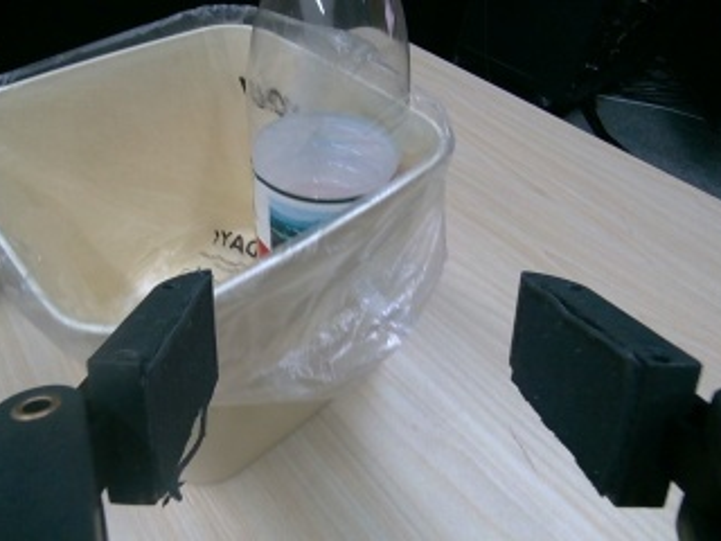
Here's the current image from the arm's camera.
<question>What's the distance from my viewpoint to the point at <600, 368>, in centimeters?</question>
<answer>7.7 centimeters.</answer>
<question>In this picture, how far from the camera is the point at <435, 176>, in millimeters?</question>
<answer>182 millimeters.</answer>
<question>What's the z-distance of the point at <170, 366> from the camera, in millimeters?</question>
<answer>72 millimeters.</answer>
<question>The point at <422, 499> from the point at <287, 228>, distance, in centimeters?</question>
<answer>14.9 centimeters.</answer>
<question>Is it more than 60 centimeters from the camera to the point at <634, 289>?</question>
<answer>No.</answer>
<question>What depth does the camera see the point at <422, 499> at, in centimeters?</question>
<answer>24.1 centimeters.</answer>
